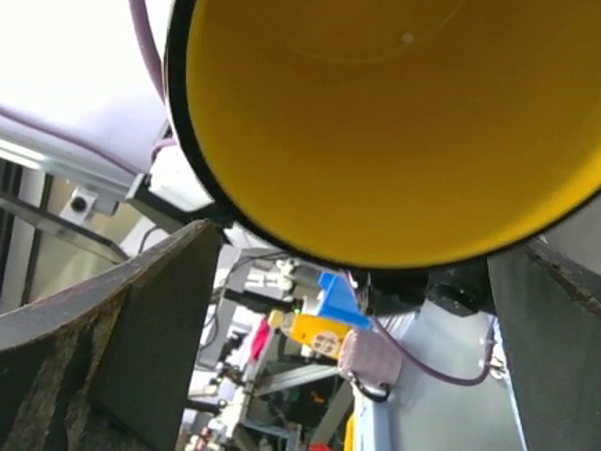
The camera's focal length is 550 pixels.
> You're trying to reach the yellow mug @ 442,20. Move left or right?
Right
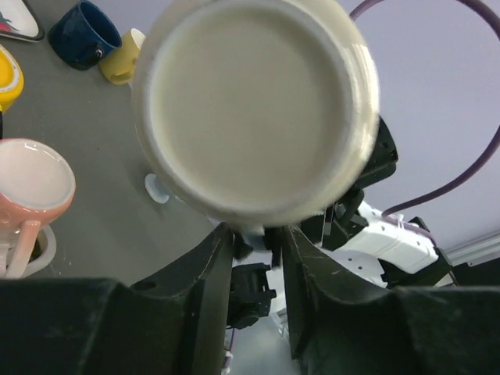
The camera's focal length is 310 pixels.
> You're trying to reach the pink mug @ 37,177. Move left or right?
Left
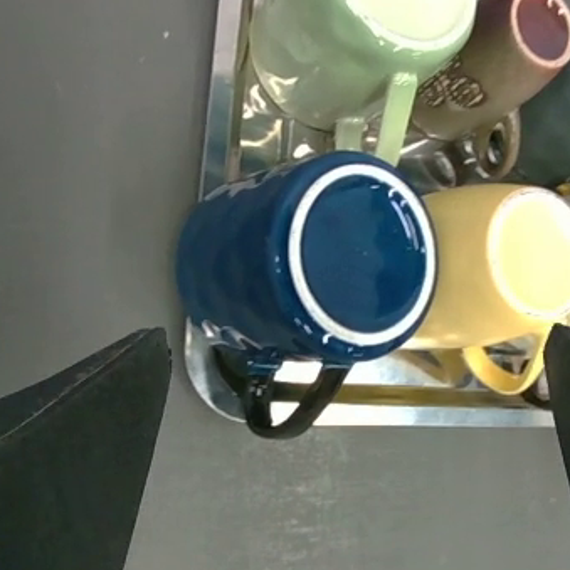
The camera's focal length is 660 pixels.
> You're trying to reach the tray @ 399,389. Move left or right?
Right
